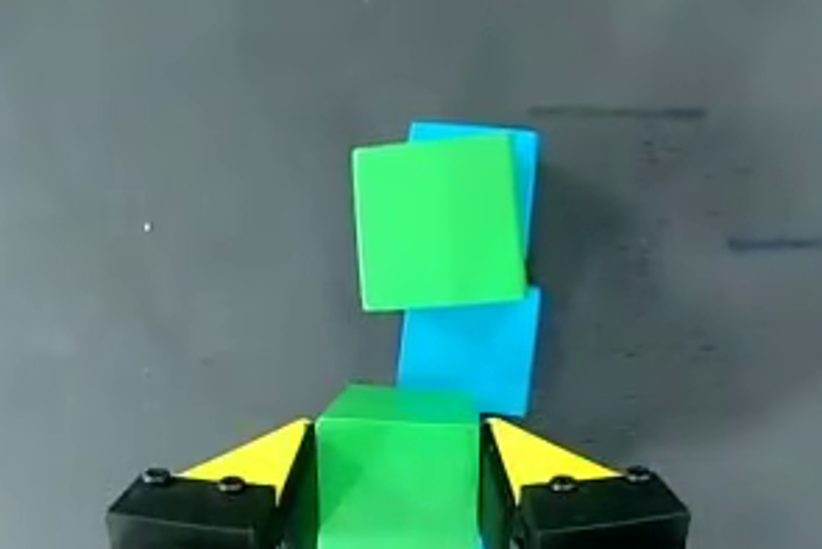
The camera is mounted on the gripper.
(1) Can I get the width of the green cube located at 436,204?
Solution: Around 2.8 cm.
